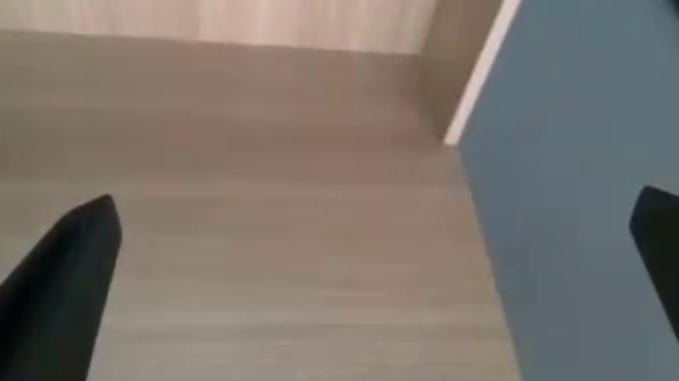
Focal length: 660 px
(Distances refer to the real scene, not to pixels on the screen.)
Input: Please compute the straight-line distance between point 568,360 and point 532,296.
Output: About 164 millimetres
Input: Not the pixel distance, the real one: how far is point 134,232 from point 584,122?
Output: About 1587 millimetres
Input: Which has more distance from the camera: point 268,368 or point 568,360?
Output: Point 568,360
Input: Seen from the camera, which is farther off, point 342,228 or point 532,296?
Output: Point 532,296
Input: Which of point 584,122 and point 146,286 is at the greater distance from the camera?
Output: Point 584,122
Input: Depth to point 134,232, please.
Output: About 566 millimetres
